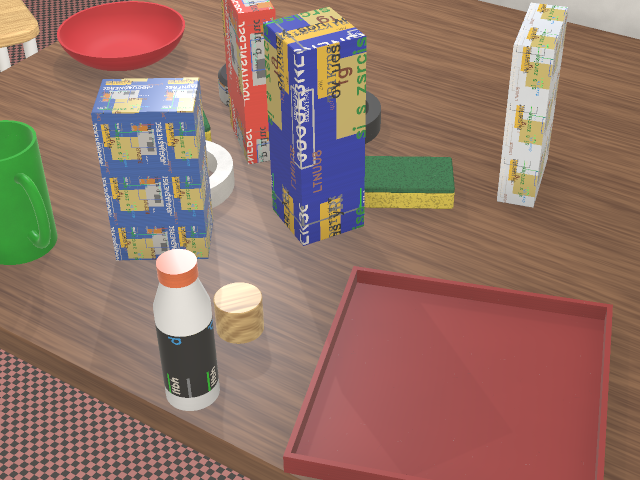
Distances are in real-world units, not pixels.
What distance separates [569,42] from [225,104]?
454mm

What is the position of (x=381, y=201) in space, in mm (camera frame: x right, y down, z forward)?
(61, -38, 1033)

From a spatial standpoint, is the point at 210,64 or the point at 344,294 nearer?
the point at 344,294

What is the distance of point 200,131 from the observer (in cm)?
93.0

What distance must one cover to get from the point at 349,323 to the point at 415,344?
0.062m

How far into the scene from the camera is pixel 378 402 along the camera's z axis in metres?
0.825

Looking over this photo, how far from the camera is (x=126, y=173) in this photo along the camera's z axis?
919 mm

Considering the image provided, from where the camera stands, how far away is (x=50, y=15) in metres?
3.327

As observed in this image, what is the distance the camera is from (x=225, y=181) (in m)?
1.045

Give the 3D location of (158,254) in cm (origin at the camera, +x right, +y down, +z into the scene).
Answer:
(-15.2, 1.4, 97.5)

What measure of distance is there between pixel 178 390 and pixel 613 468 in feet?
1.103

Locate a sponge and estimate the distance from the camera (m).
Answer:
(409, 182), 1.031 m

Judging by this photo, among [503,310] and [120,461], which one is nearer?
[503,310]

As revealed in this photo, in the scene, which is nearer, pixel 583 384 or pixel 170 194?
pixel 583 384

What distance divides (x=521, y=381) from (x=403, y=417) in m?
0.105

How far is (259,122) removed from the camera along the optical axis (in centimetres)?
108.0

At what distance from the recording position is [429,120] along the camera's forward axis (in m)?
1.174

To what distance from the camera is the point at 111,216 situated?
3.109ft
